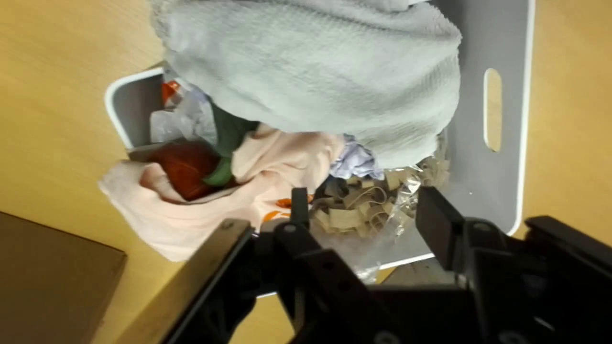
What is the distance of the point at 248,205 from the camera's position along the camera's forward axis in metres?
0.299

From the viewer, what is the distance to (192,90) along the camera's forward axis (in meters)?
0.305

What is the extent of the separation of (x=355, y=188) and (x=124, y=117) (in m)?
0.248

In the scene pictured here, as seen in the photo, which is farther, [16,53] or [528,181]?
[528,181]

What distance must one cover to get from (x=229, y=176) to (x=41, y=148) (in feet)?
1.186

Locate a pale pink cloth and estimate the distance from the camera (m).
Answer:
[210, 218], 0.288 m

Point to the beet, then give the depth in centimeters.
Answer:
(189, 167), 29.3 centimeters

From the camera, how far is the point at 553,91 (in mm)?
508

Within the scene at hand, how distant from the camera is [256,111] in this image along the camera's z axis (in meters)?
0.265

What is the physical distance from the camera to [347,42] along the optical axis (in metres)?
0.249

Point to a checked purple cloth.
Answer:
(356, 162)

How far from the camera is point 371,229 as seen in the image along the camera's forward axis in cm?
41.7

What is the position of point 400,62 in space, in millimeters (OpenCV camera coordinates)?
(73, -86, 273)

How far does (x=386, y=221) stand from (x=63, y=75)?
0.438 metres

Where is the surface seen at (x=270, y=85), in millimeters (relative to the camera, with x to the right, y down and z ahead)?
(-26, -63, 253)

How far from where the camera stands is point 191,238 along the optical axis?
298mm

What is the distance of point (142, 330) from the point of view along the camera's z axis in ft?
0.253

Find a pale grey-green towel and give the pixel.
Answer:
[315,67]

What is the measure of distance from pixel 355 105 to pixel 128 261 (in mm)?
498

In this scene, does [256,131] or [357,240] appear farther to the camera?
[357,240]

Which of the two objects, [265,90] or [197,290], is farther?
[265,90]
